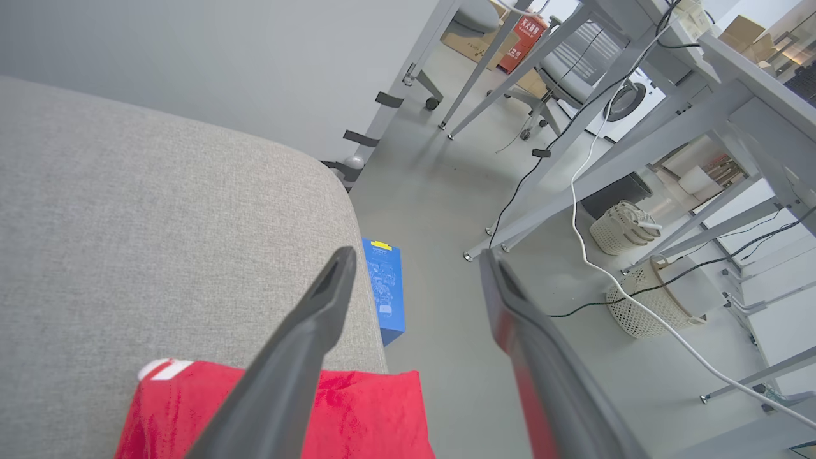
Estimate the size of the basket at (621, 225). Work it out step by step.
Real span ≈ 25.3 cm
Endpoints: (610, 209), (635, 247)
Apparent span = √((635 - 610)² + (247 - 209)²) = 45 px
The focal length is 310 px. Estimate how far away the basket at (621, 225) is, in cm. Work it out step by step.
Depth = focal length · real span / apparent span = 310 · 25.3 / 45 = 174.3 cm
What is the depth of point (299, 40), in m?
0.438
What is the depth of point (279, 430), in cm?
5.7
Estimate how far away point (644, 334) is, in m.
1.406
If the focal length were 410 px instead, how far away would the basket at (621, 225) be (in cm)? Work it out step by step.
Depth = focal length · real span / apparent span = 410 · 25.3 / 45 = 230.5 cm
